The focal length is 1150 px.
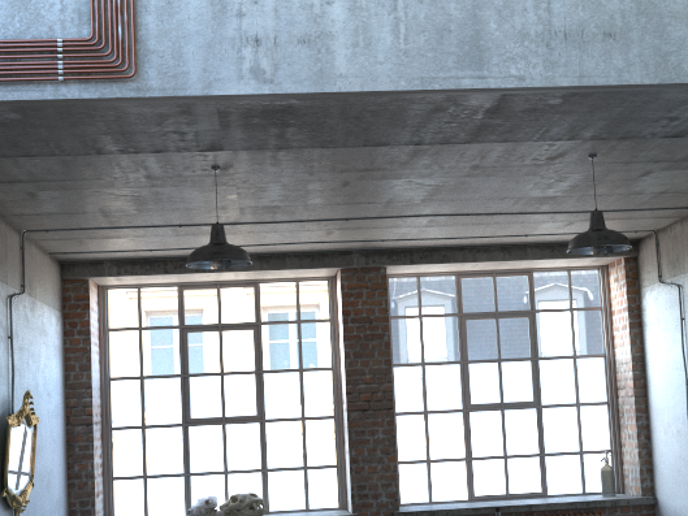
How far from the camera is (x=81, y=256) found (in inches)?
513

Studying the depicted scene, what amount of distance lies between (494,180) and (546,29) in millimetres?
4467

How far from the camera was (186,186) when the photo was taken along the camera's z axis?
9.52 meters

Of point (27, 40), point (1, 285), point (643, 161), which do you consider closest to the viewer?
point (27, 40)

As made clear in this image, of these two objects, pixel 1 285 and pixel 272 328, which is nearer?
pixel 1 285

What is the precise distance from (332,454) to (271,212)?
4.33 metres

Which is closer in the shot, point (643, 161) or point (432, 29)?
point (432, 29)

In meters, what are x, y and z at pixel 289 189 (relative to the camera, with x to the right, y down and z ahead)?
(-0.46, -0.58, 9.82)

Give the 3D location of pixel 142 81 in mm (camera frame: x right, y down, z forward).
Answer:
(-908, -796, 5258)

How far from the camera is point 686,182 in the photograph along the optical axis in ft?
34.1

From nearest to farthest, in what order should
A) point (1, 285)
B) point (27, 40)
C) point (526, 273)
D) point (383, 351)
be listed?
point (27, 40), point (1, 285), point (383, 351), point (526, 273)

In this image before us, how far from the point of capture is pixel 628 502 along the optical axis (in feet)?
43.9

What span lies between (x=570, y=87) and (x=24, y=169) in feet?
15.5

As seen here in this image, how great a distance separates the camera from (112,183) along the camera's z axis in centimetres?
928

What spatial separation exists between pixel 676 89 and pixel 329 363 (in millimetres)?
9150

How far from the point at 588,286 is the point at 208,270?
4.83 meters

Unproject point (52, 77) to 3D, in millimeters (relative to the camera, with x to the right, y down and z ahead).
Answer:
(-1297, -804, 5207)

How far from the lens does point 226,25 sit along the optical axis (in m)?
5.32

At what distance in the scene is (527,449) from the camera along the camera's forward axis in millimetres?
14263

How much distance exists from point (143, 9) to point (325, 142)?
4.42ft

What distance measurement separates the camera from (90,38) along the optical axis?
5.24m

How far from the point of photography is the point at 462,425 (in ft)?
46.8

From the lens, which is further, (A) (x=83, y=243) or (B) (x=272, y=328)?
(B) (x=272, y=328)
